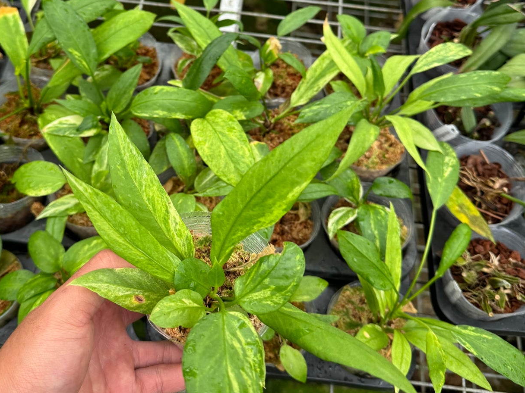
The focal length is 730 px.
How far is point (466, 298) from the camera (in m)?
0.663
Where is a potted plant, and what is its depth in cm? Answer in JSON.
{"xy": [219, 276], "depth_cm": 43.3}
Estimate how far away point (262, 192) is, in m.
0.403
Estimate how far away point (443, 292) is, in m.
0.687
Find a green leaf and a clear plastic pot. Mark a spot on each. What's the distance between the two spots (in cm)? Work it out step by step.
Green leaf: at (272, 185), depth ≈ 40.0 cm
Clear plastic pot: at (204, 229), depth ≈ 53.3 cm
Offset across the image ≈ 6.1 cm
Depth offset = 53.3 − 40.0 = 13.3 cm
Straight-line distance = √(offset across the image² + depth offset²) = √(6.1² + 13.3²) = 14.6 cm
